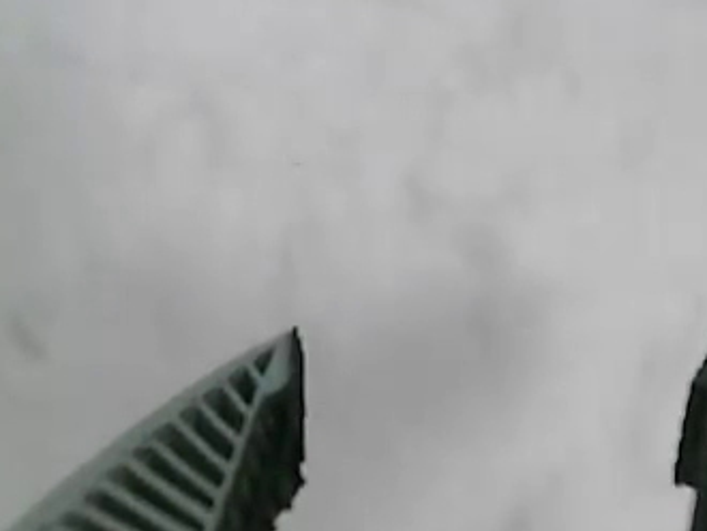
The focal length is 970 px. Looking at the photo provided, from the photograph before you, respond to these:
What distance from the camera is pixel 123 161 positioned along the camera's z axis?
18.4 centimetres

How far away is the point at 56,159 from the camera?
188 mm

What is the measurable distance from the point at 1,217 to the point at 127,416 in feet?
0.155

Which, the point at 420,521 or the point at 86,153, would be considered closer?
the point at 420,521

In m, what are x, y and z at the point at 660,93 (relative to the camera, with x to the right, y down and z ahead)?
(0.052, -0.029, 0.161)

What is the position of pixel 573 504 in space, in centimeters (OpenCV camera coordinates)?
(3.5, 3.8, 15.9)

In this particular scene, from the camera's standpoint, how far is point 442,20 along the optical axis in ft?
0.563

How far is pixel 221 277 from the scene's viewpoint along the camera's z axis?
17.7 centimetres

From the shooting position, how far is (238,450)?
104mm

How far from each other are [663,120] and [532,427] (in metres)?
0.055

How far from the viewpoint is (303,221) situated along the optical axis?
0.175 metres

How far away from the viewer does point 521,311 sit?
0.164 metres

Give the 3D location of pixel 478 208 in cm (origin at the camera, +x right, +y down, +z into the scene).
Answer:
(2.2, -1.0, 16.7)

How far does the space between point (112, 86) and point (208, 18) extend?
2.3cm

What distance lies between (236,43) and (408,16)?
0.033m

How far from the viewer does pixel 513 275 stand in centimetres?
16.5

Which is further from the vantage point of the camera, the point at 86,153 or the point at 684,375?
the point at 86,153

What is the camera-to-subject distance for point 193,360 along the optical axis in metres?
0.177

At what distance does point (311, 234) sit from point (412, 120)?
1.07 inches

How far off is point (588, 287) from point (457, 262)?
22 mm
